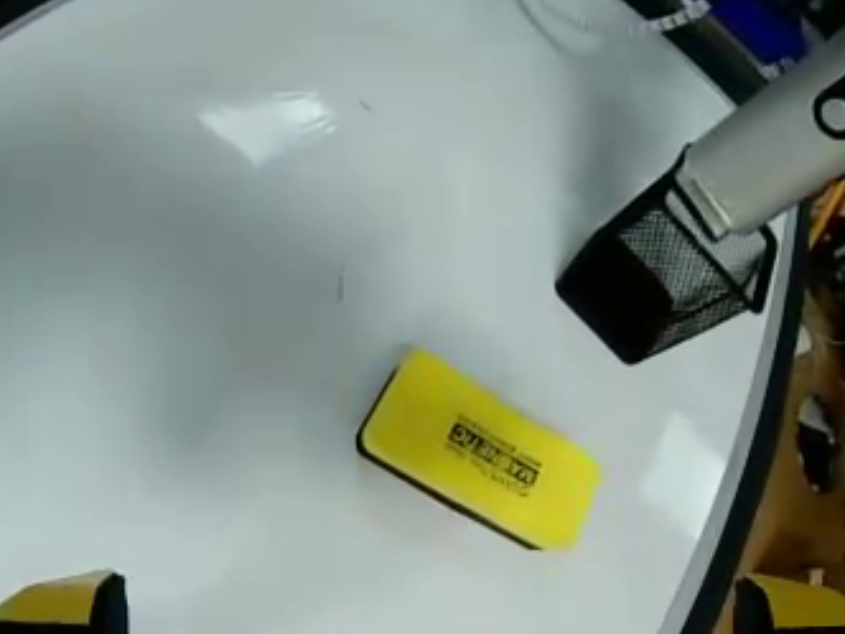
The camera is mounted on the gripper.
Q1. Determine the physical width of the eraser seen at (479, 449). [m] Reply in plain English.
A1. To grasp the eraser seen at (479, 449), the gripper must open about 0.051 meters.

